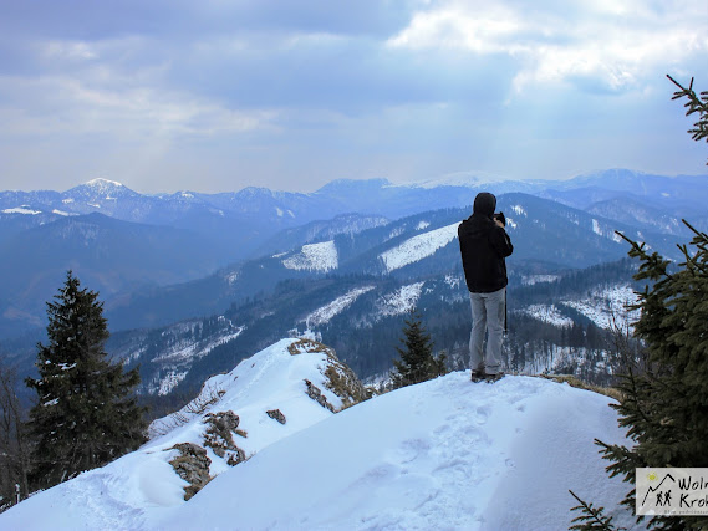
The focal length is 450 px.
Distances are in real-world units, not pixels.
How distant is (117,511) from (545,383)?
898 centimetres

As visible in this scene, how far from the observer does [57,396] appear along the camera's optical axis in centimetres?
2105

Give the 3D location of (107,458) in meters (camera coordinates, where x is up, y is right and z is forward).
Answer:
(-9.31, -11.86, 22.28)

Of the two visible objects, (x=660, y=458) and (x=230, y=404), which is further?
(x=230, y=404)

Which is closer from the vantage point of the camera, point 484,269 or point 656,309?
point 656,309

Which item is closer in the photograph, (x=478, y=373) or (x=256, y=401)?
(x=478, y=373)

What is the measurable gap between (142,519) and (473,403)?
669 cm

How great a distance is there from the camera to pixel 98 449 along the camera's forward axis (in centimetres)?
2184

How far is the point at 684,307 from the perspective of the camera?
312 cm

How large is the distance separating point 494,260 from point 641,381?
375cm

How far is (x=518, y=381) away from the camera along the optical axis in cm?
772

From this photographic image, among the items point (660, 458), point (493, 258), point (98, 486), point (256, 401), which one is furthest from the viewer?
point (256, 401)

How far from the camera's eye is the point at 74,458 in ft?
69.7

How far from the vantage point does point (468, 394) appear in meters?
7.49

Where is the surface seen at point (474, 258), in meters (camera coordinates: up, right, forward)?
(0.12, 2.03, 7.52)

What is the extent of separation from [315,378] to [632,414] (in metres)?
19.4

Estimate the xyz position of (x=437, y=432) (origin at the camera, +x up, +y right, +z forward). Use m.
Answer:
(-2.44, 1.23, 6.59)

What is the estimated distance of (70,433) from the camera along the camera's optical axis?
21298 millimetres

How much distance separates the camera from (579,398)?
22.4ft

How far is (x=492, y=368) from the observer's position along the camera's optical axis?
7.88 meters

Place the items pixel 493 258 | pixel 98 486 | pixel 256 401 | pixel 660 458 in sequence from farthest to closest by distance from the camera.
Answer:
pixel 256 401 → pixel 98 486 → pixel 493 258 → pixel 660 458

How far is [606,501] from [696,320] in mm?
2864

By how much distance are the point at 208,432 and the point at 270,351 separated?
1122cm
